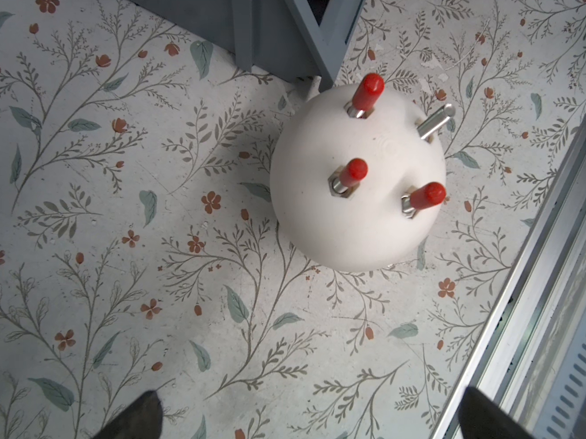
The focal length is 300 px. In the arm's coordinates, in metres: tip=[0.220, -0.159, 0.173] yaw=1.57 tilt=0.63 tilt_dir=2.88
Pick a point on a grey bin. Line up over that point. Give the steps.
Grey bin: pixel (251, 12)
Going straight down, the gripper lands at: (272, 328)
Error right in the image ≈ -0.021 m
Error up in the image ≈ 0.205 m
Image right, in the arm's axes = (cos(yaw), sin(yaw)) = (cos(1.57), sin(1.57)) = (0.001, 1.000)
Image up, in the arm's axes = (-sin(yaw), cos(yaw)) = (-1.000, 0.001)
Move = error right × image right + error up × image up = -0.021 × (0.001, 1.000) + 0.205 × (-1.000, 0.001) = (-0.205, -0.021) m
Target = tip + move = (0.220, -0.159) + (-0.205, -0.021) = (0.015, -0.180) m
Distance to move = √((-0.205)² + (-0.021)²) = 0.206 m
Lined up to begin with (within 0.02 m)? 0.206 ≥ 0.02, so no
